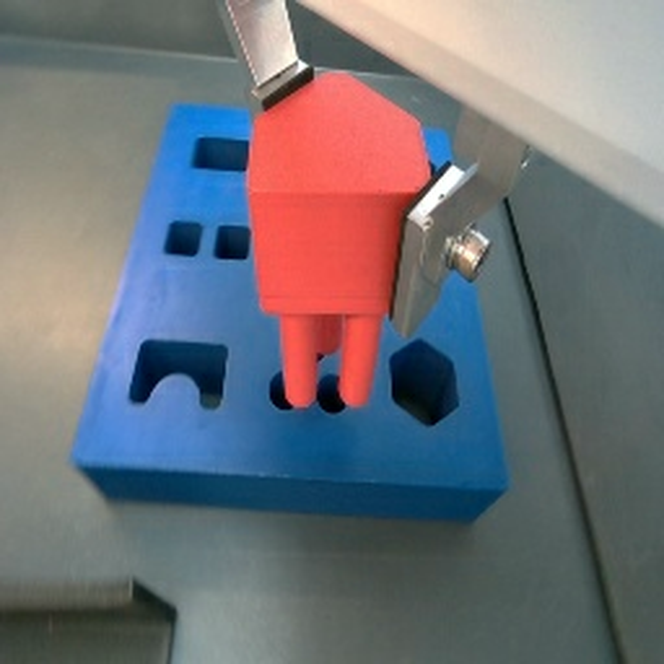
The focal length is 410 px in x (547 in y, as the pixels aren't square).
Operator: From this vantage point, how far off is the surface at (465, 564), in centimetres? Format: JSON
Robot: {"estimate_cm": 24.1}
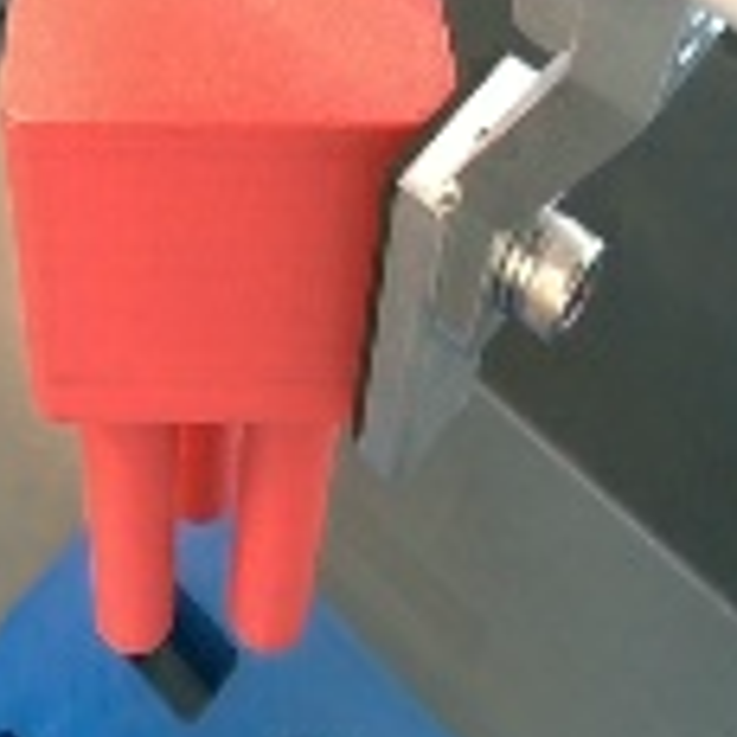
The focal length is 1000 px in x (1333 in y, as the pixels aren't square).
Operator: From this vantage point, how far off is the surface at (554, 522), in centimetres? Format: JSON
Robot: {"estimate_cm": 44.4}
